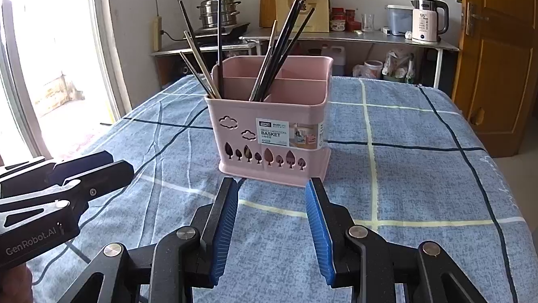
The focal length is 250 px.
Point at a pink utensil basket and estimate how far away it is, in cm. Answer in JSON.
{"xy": [281, 166], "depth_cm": 30.3}
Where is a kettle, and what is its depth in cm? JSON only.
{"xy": [426, 31], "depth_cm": 99.8}
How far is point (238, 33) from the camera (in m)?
1.492
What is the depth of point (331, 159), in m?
0.341
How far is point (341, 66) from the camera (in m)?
1.516
